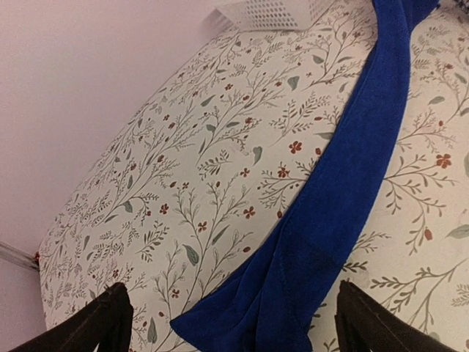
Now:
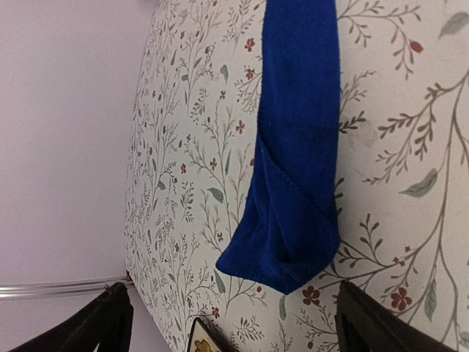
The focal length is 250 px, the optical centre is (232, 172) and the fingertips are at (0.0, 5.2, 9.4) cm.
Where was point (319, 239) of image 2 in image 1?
[291, 345]
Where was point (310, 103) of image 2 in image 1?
[332, 235]
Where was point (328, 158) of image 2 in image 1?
[324, 286]
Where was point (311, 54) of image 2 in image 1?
[352, 198]
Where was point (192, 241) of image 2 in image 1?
[138, 279]
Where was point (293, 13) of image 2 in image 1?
[354, 153]
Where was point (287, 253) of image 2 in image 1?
[254, 344]
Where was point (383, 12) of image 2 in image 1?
[418, 195]
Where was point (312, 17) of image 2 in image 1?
[365, 167]
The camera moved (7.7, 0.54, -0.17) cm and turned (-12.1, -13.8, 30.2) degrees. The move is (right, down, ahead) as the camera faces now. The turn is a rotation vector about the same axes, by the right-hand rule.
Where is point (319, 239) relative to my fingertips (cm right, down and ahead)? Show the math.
Same point in image 1: (291, 345)
Lens distortion: too large to triangulate
Estimated depth ≈ 16.0 cm
Right of the camera ≈ 6.0 cm
Down from the camera ≈ 4.6 cm
Offset = (right, down, depth) − fingertips = (6.0, 4.6, 16.0) − (0.0, 5.2, 9.4) = (6.0, -0.6, 6.6) cm
Between the fingers? no
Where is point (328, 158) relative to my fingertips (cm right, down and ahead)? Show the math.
Same point in image 1: (324, 286)
Lens distortion: too large to triangulate
Estimated depth ≈ 16.7 cm
Right of the camera ≈ 6.8 cm
Down from the camera ≈ -0.9 cm
Offset = (right, down, depth) − fingertips = (6.8, -0.9, 16.7) − (0.0, 5.2, 9.4) = (6.8, -6.1, 7.3) cm
Between the fingers? no
